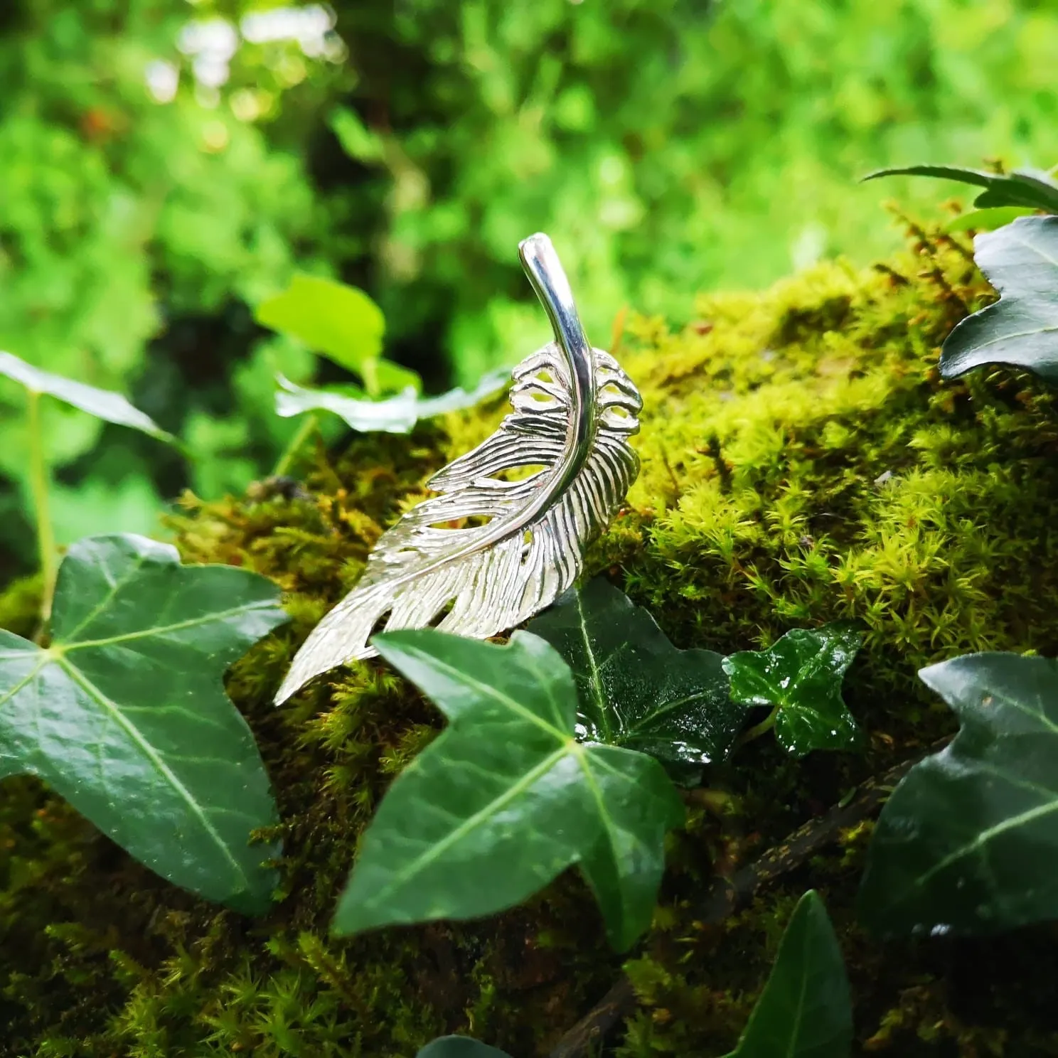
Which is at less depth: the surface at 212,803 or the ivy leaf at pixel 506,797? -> The ivy leaf at pixel 506,797.
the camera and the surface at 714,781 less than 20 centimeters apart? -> Yes.
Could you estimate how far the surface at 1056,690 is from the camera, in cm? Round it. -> 12 centimeters.
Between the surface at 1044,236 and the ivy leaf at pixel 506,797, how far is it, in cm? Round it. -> 10 centimeters.
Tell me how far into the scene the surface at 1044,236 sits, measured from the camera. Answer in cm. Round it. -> 14 centimeters.
